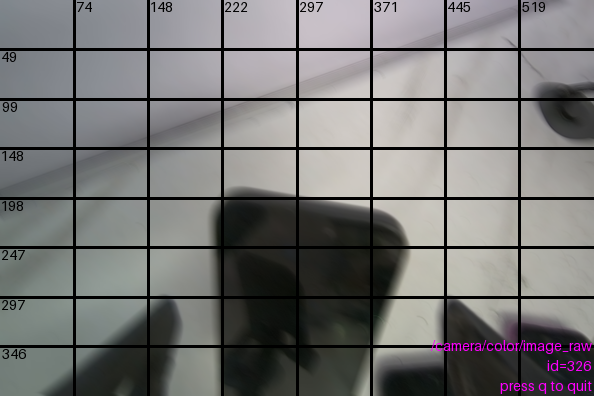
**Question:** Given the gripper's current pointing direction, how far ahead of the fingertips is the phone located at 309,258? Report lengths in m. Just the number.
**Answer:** 0.012

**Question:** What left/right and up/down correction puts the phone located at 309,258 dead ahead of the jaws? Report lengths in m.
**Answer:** 0.000 to the left, 0.014 up

